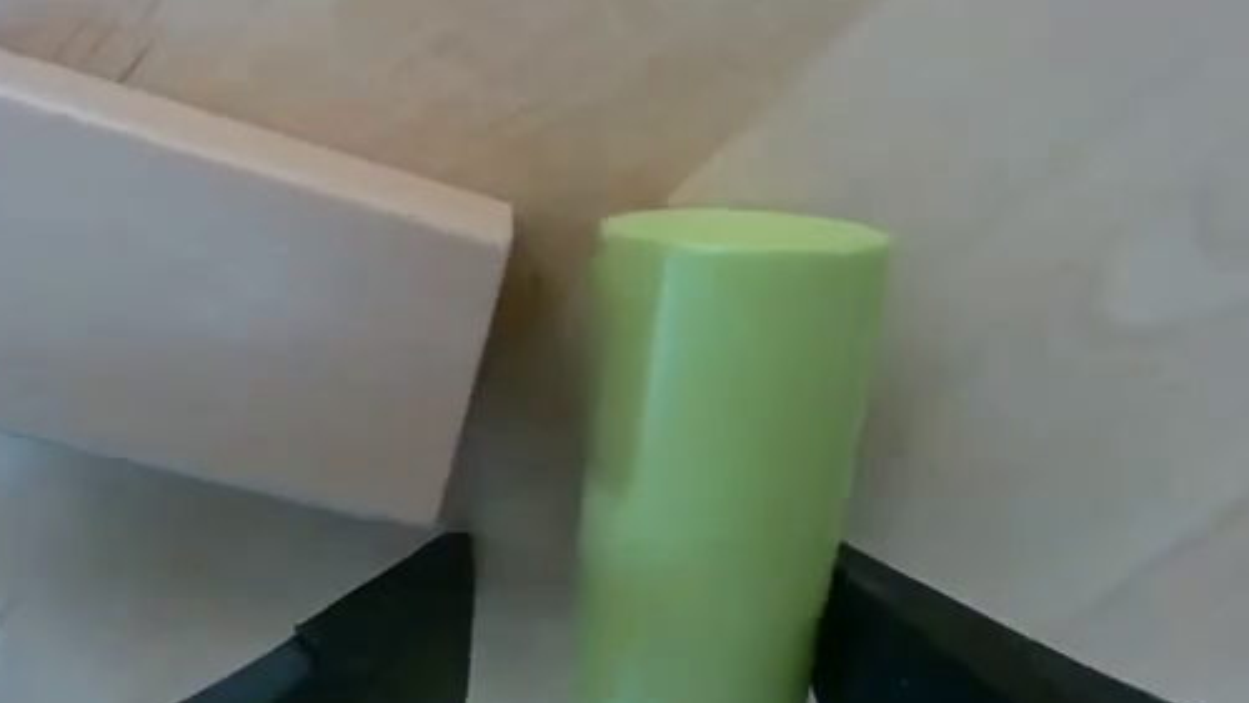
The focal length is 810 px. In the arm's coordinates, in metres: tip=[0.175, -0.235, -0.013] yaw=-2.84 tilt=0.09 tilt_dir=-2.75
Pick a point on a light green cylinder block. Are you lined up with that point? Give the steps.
Light green cylinder block: at (732, 501)
Going straight down, the gripper lands at: (649, 576)
Gap right in the picture ≈ 0.004 m
Gap up in the picture ≈ 0.022 m
Picture right, in the arm's axes = (cos(yaw), sin(yaw)) = (cos(-2.84), sin(-2.84)) = (-0.955, -0.297)
Picture up, in the arm's axes = (-sin(yaw), cos(yaw)) = (0.297, -0.955)
Move = gap right * picture right + gap up * picture up = 0.004 * (-0.955, -0.297) + 0.022 * (0.297, -0.955) = (0.003, -0.022) m
Goal = tip + move = (0.175, -0.235) + (0.003, -0.022) = (0.178, -0.257) m
Distance to move = sqrt(0.003^2 + (-0.022)^2) = 0.022 m
Lined up (within 0.02 m)? 0.022 >= 0.02, so no
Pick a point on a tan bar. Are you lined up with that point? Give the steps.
Tan bar: at (118, 303)
Going straight down, the gripper lands at: (649, 576)
Gap right in the picture ≈ -0.054 m
Gap up in the picture ≈ 0.042 m
Picture right, in the arm's axes = (cos(yaw), sin(yaw)) = (cos(-2.84), sin(-2.84)) = (-0.955, -0.297)
Picture up, in the arm's axes = (-sin(yaw), cos(yaw)) = (0.297, -0.955)
Move = gap right * picture right + gap up * picture up = -0.054 * (-0.955, -0.297) + 0.042 * (0.297, -0.955) = (0.064, -0.024) m
Goal = tip + move = (0.175, -0.235) + (0.064, -0.024) = (0.239, -0.259) m
Distance to move = sqrt(0.064^2 + (-0.024)^2) = 0.068 m
Lined up (within 0.02 m)? 0.068 >= 0.02, so no
